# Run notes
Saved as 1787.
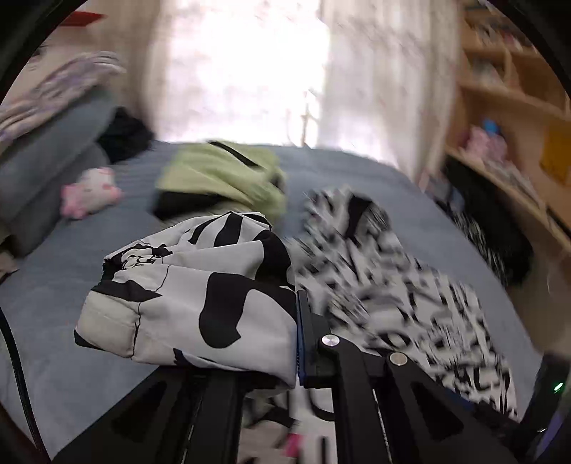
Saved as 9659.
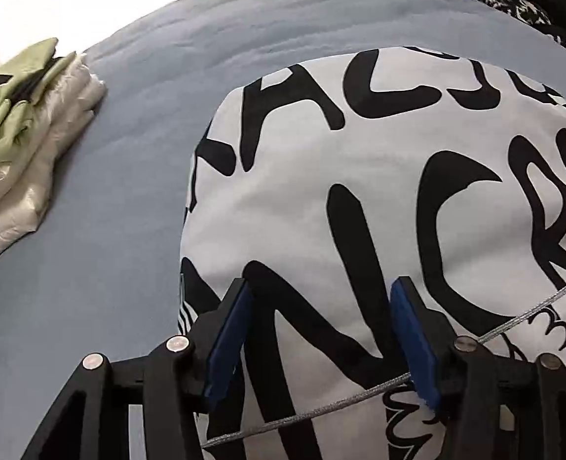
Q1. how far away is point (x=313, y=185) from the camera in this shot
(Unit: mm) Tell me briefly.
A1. The distance between the lens and point (x=313, y=185) is 131 mm.

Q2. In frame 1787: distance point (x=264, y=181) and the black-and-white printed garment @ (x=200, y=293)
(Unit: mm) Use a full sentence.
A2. The vector from point (x=264, y=181) to the black-and-white printed garment @ (x=200, y=293) has a length of 365 mm.

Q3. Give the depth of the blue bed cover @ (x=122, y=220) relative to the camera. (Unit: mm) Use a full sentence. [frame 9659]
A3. The distance between the lens and the blue bed cover @ (x=122, y=220) is 218 mm.

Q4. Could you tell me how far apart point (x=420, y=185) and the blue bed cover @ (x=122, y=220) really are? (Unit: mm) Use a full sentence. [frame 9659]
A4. From point (x=420, y=185) to the blue bed cover @ (x=122, y=220) it is 214 mm.

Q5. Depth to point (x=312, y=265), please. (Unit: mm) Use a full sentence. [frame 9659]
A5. The estimated depth of point (x=312, y=265) from the camera is 117 mm.

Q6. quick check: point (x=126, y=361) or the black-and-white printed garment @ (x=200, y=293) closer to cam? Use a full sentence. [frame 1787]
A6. Of point (x=126, y=361) and the black-and-white printed garment @ (x=200, y=293), nearest the camera position is the black-and-white printed garment @ (x=200, y=293).

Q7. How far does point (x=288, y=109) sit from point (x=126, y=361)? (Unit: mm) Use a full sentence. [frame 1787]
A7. The direct distance between point (x=126, y=361) and point (x=288, y=109) works out to 1331 mm.

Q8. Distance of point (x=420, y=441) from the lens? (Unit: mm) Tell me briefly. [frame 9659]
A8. From the lens, point (x=420, y=441) is about 72 mm away.

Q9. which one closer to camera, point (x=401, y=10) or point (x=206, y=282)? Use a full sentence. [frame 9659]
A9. Of point (x=401, y=10) and point (x=206, y=282), the lower depth value goes to point (x=206, y=282).

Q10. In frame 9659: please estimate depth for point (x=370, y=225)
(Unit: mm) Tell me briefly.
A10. Point (x=370, y=225) sits 118 mm from the camera.

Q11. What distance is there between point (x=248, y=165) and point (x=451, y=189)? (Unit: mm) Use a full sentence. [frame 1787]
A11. The real-world distance between point (x=248, y=165) and point (x=451, y=189) is approximately 1221 mm.

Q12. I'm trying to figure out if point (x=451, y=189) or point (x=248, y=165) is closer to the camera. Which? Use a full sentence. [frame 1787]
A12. From the camera's viewpoint, the closer of point (x=451, y=189) and point (x=248, y=165) is point (x=248, y=165).

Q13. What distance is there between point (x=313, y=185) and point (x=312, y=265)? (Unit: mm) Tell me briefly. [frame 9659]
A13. Going straight from point (x=313, y=185) to point (x=312, y=265) covers 36 mm.

